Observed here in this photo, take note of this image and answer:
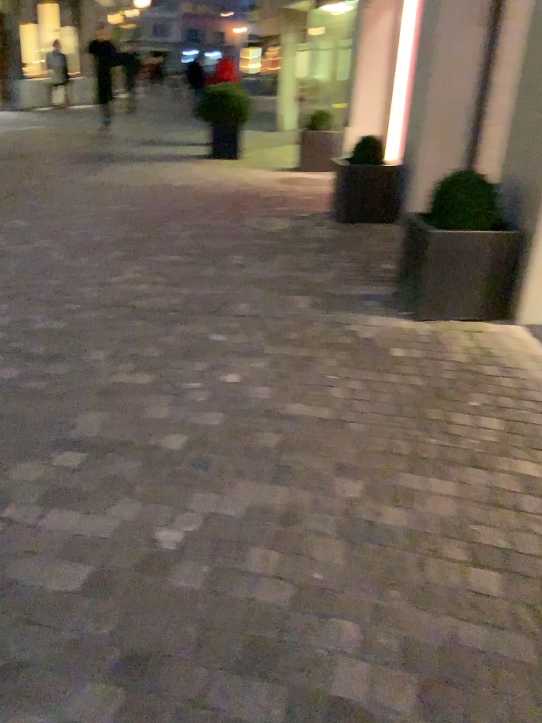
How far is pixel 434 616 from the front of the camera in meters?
1.67

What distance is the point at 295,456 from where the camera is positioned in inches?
90.4

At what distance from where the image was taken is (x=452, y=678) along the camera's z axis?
59.1 inches

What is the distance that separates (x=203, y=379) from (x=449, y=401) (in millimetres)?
1051

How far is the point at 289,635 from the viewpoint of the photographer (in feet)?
5.16

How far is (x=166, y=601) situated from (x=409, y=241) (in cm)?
263

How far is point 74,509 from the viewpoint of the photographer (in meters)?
1.95

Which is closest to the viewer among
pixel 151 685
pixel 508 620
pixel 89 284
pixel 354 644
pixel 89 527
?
pixel 151 685

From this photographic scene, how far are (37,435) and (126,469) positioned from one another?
0.40 meters

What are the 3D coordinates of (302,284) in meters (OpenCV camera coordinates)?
(0.20, -0.49, 4.15)

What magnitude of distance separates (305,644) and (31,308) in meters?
2.59

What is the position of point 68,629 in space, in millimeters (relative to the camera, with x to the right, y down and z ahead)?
(-477, 629, 1535)

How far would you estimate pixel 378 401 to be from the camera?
2.73 m

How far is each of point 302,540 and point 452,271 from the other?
7.25 feet

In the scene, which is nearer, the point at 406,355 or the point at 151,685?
the point at 151,685

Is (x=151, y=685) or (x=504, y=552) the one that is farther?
(x=504, y=552)

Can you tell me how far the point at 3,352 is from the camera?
298 centimetres

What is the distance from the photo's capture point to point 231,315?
359 cm

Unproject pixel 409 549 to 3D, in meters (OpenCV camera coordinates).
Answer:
(0.40, 0.54, 1.90)

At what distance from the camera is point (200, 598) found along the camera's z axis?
1658 millimetres

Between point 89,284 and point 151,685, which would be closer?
point 151,685

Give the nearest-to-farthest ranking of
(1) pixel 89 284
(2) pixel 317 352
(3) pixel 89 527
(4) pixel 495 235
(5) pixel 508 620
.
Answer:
(5) pixel 508 620 → (3) pixel 89 527 → (2) pixel 317 352 → (4) pixel 495 235 → (1) pixel 89 284

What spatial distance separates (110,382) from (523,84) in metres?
2.59
